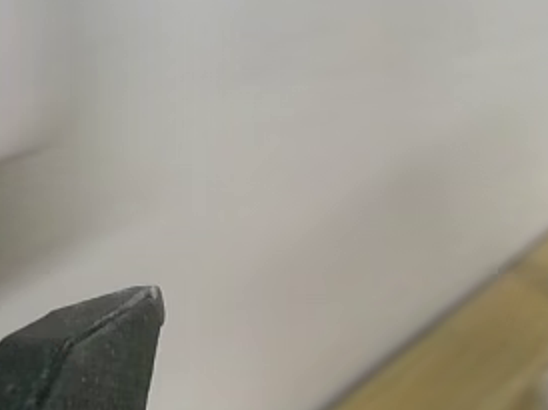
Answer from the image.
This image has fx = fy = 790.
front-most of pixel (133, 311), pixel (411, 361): pixel (133, 311)
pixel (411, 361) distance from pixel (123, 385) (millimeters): 279
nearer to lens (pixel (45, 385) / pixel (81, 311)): pixel (45, 385)
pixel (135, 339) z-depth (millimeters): 94
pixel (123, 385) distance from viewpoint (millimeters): 86
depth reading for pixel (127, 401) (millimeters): 87
